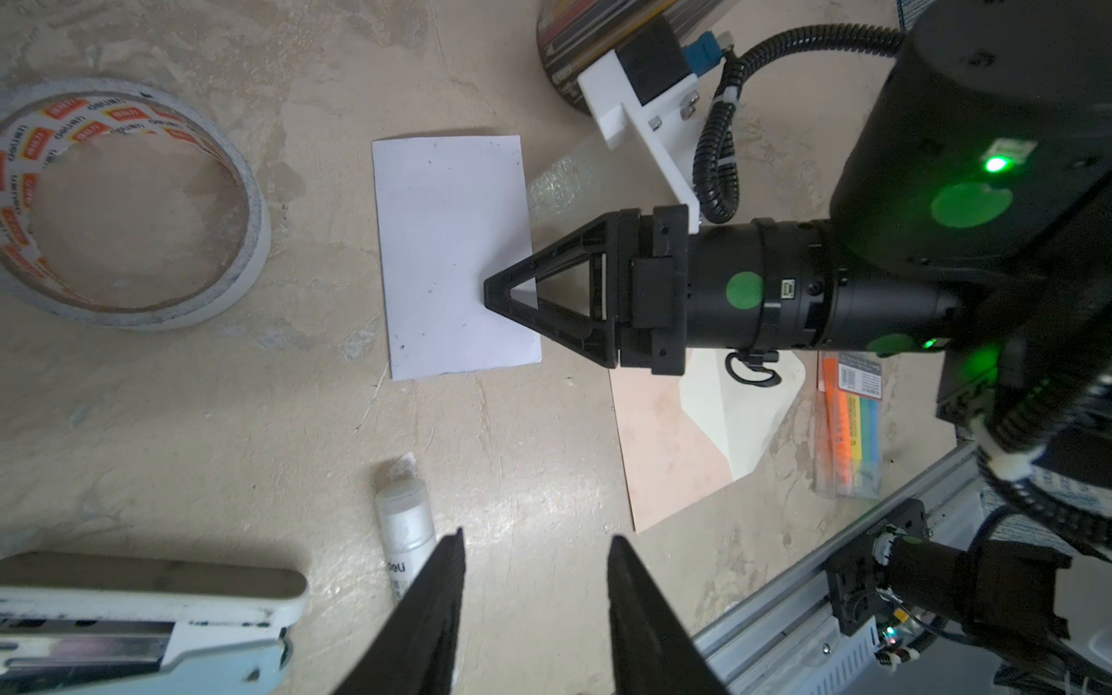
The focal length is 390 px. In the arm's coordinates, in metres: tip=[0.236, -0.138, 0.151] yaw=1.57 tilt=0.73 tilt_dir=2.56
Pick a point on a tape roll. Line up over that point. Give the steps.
Tape roll: at (106, 107)
Going straight down, the gripper lands at: (420, 463)
Gap right in the picture: about -0.131 m
Gap up in the picture: about 0.144 m
Picture right, in the arm's axes = (cos(yaw), sin(yaw)) = (cos(1.57), sin(1.57)) = (0.001, 1.000)
Picture up, in the arm's axes = (-sin(yaw), cos(yaw)) = (-1.000, 0.001)
Move = gap right * picture right + gap up * picture up = -0.131 * (0.001, 1.000) + 0.144 * (-1.000, 0.001) = (-0.144, -0.131) m
Goal = tip + move = (0.236, -0.138) + (-0.144, -0.131) = (0.092, -0.269) m
Distance to move = sqrt((-0.144)^2 + (-0.131)^2) = 0.195 m
Lined up before moving (within 0.02 m)? 0.195 >= 0.02, so no
